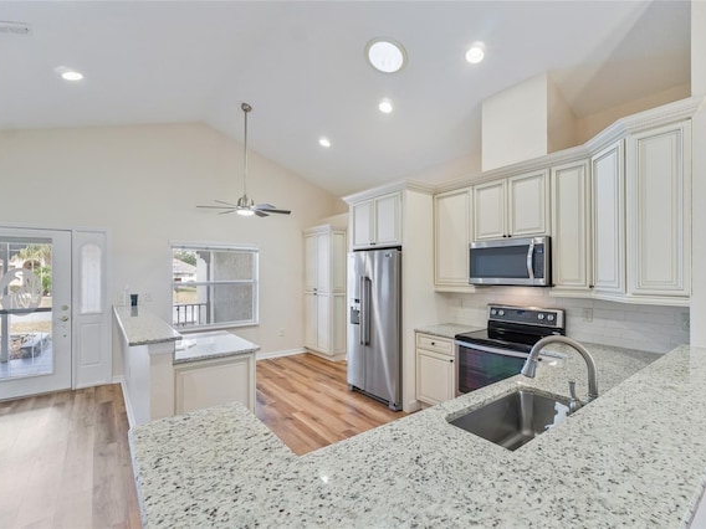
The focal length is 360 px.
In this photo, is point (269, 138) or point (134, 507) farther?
point (269, 138)

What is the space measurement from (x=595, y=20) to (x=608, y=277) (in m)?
1.78

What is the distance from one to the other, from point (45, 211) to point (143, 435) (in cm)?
471

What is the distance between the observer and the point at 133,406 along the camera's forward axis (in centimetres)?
314

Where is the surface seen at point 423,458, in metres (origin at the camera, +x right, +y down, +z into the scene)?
(0.17, 0.48, 0.87)

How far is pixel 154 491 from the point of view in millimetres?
713

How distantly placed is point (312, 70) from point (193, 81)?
4.52 ft

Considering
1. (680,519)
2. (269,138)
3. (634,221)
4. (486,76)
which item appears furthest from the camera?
(269,138)

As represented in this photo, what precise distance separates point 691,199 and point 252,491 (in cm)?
255

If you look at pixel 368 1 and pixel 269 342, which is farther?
pixel 269 342

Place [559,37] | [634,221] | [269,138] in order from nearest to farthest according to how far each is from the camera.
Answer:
[634,221], [559,37], [269,138]

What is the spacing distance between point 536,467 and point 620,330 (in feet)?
8.42

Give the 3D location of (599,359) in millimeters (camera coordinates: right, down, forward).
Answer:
(1604, 616, 2257)

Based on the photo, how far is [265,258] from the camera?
5.96 meters

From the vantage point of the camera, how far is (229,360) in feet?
8.86

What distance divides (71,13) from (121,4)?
1.03ft

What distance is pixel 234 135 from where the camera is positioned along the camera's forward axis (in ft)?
18.2

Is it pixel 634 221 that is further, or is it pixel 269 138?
pixel 269 138

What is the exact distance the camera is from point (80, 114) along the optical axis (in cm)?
415

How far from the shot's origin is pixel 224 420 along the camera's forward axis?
41.1 inches

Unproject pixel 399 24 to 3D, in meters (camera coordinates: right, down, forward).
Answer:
(0.38, -1.95, 2.88)

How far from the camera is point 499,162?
3.30m

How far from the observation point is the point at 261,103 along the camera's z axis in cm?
451
